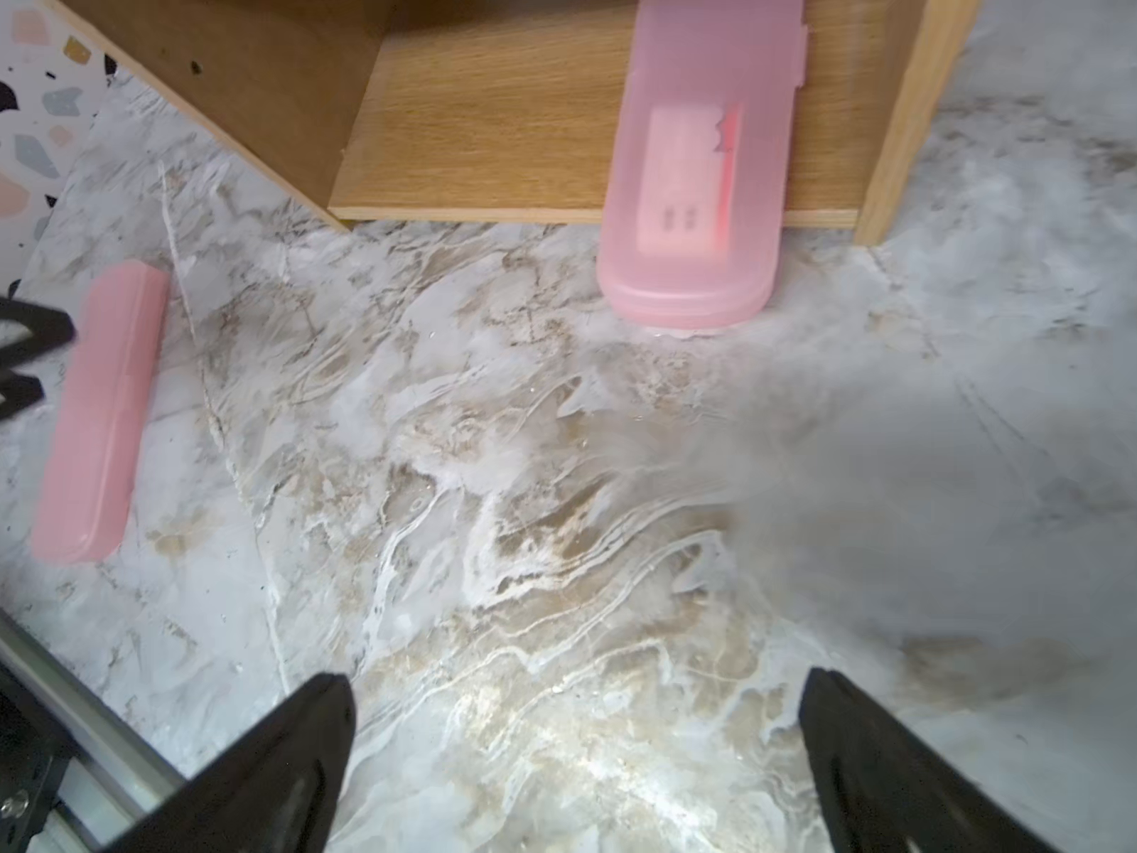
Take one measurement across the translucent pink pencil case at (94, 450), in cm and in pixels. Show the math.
Actual span ≈ 21.5 cm
Edges: (71, 562), (134, 261)
Apparent span = √((134 - 71)² + (562 - 261)²) = 308 px
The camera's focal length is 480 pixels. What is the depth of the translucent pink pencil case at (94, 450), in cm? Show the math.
Depth = focal length · actual span / apparent span = 480 · 21.5 / 308 = 33.5 cm
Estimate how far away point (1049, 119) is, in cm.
19.3
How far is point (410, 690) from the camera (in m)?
0.235
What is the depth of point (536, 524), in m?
0.232
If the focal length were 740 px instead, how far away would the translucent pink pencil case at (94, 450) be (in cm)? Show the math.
Depth = focal length · actual span / apparent span = 740 · 21.5 / 308 = 51.7 cm
